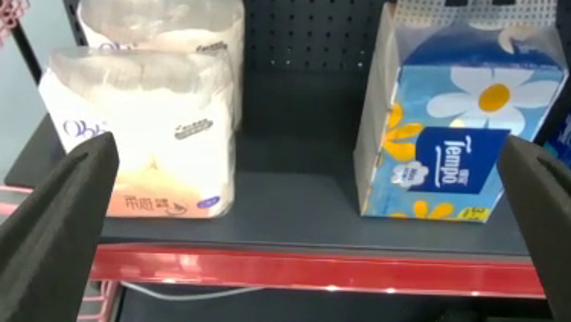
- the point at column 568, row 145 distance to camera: 52.2 centimetres
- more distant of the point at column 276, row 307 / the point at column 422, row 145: the point at column 276, row 307
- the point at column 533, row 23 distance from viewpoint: 41.6 centimetres
